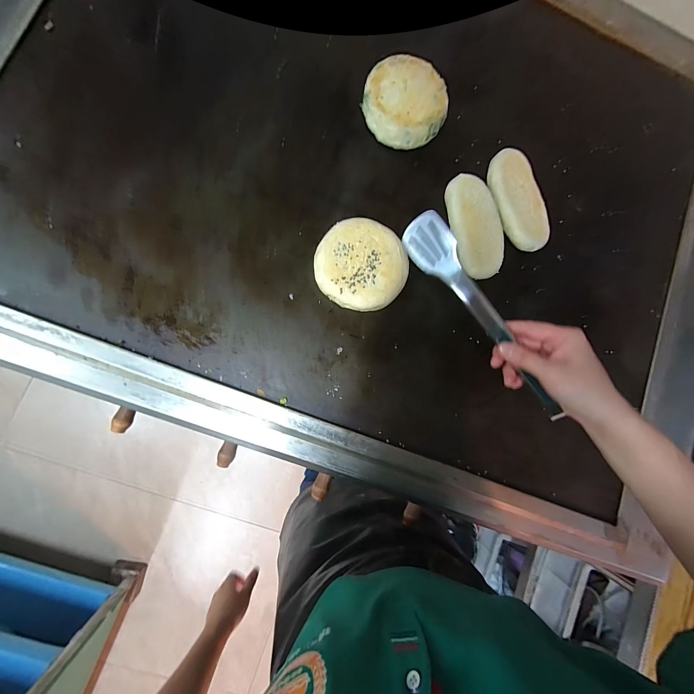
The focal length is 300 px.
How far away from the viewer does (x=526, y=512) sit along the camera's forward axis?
415 mm

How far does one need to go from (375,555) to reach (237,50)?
0.752 m

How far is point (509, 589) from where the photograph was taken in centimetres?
102.9

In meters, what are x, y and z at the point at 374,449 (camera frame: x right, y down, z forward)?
(0.035, 0.133, 0.391)

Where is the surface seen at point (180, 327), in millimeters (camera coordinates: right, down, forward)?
(-209, -25, 378)

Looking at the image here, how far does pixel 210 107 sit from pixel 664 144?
0.732 metres

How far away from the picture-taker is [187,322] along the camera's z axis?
38.0cm

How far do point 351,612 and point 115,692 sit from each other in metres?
1.828

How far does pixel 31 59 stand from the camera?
1.247 feet

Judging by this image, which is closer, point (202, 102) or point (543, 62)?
point (202, 102)

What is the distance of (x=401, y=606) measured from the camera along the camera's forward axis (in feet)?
0.822

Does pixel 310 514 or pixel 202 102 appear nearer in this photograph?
pixel 202 102

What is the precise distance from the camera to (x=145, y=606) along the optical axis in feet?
3.975

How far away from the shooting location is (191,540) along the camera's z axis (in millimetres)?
1239

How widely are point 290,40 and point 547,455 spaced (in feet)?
2.272

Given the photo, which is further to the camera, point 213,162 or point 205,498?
point 205,498

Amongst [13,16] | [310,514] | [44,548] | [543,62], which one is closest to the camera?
[13,16]

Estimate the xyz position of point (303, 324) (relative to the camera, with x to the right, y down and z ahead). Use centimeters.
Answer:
(-5.7, -3.0, 39.8)

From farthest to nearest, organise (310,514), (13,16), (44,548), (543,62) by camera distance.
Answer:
(44,548) → (310,514) → (543,62) → (13,16)

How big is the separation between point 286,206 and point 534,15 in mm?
556

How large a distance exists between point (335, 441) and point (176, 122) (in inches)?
18.43

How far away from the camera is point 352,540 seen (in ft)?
1.778

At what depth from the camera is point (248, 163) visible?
40.5cm
